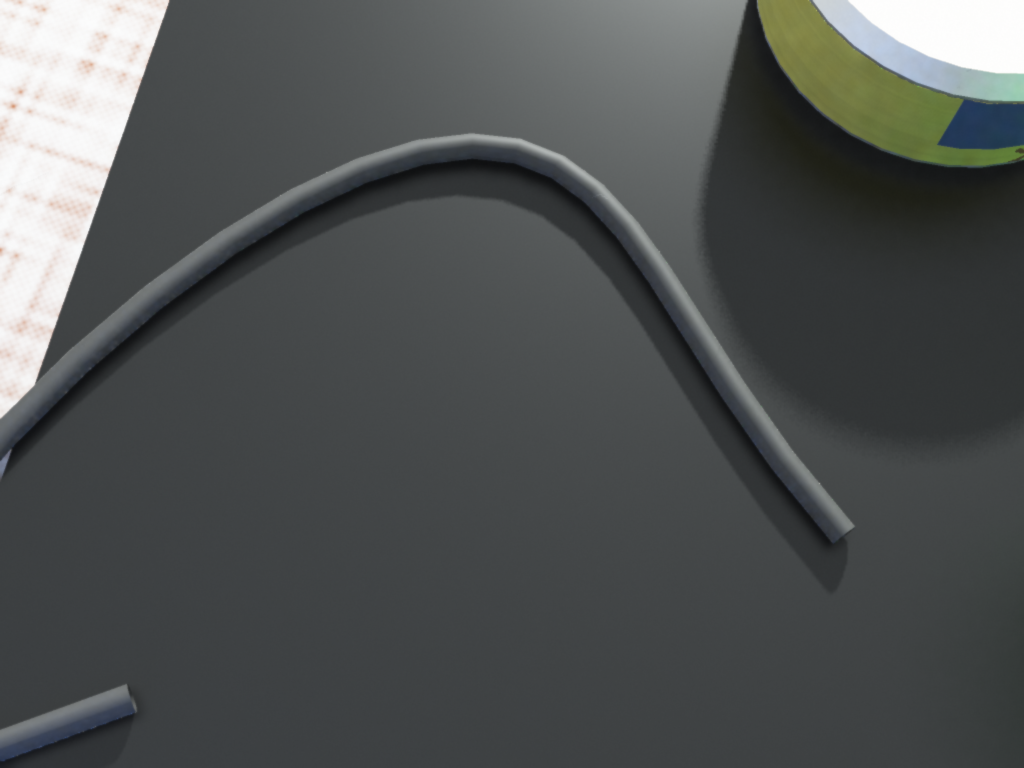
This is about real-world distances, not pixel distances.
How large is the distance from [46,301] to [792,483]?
0.156m

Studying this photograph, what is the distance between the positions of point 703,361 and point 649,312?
0.65 inches

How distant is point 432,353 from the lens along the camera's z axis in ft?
1.057

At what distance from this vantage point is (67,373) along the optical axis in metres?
0.311

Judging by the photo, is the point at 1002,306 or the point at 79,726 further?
the point at 1002,306

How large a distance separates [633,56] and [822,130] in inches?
1.76

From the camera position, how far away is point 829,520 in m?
0.308

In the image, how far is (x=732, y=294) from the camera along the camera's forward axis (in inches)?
13.01

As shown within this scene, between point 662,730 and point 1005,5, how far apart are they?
0.160 metres

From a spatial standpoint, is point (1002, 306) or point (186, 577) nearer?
point (186, 577)

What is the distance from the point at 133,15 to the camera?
35.0 cm

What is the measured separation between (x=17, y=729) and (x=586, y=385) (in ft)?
0.416

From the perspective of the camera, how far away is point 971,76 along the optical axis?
0.313 m

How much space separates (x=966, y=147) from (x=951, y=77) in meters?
0.023

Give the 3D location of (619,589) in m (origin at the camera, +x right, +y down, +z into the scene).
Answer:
(0.021, 0.040, 0.306)

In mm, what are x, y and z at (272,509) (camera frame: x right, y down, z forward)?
(-47, 25, 308)

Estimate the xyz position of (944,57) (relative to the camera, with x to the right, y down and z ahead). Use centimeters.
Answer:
(8.6, -6.5, 31.3)

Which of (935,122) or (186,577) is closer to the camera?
(186,577)

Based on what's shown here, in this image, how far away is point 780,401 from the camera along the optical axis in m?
0.322

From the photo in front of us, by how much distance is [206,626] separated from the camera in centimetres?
29.9

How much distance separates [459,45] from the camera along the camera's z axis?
1.145ft
